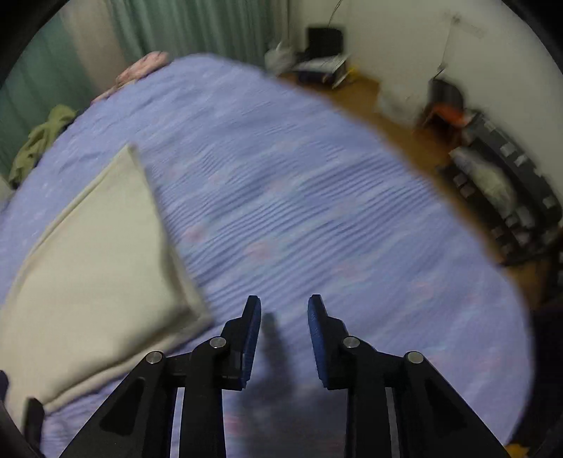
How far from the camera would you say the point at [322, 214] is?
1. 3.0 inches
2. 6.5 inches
2
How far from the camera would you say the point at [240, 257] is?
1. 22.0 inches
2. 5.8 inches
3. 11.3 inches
2
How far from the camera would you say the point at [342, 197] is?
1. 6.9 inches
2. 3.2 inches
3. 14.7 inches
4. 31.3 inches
1
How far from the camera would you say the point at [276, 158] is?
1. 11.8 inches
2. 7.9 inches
2
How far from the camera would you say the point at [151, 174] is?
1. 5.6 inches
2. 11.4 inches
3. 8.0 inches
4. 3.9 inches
3
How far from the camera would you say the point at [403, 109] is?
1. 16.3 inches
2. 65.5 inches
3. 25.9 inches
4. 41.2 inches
4
